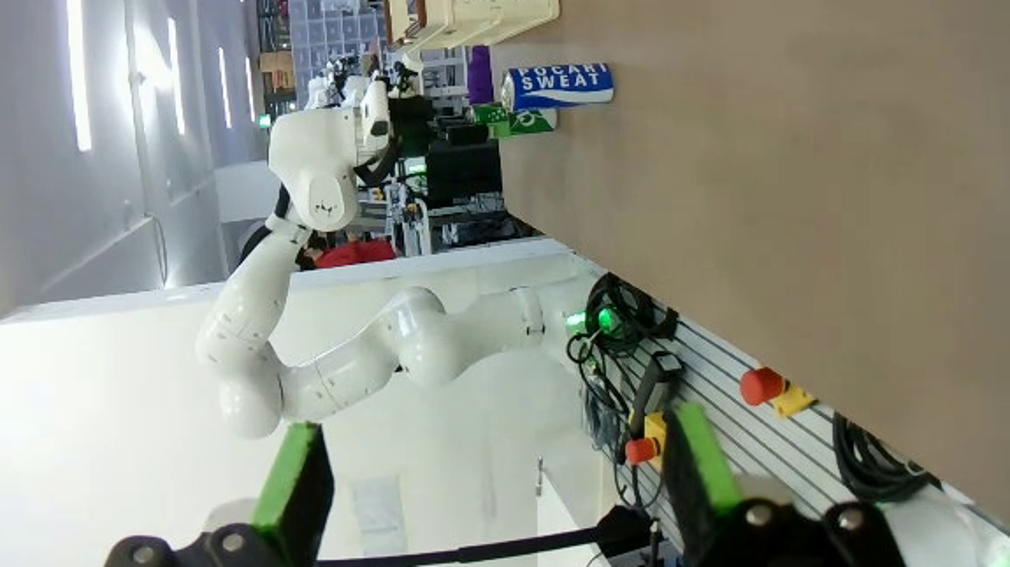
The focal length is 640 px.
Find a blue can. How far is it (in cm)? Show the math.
Position in the image: (566, 85)
Opposite edges: (500, 90), (611, 82)
Size in the image = √((611 - 500)² + (90 - 82)²) = 111 px
Real size ≈ 13.5 cm
Distance from the camera = focal length · real size / size in the image = 640 · 13.5 / 111 = 77.8 cm
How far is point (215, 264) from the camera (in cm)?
502.4
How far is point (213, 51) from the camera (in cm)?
553.7
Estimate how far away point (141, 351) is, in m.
1.917
